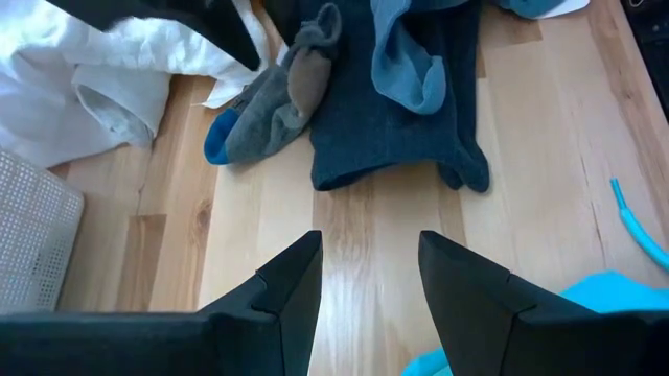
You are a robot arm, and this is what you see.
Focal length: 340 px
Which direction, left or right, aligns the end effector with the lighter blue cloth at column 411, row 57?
Relative to my fingers, the lighter blue cloth at column 411, row 57 is on my right.
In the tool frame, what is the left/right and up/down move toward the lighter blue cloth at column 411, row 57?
The sideways and vertical offset from the gripper's axis to the lighter blue cloth at column 411, row 57 is 33 millimeters right and 62 millimeters up.
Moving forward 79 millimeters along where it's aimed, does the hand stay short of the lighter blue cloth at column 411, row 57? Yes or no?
Yes.
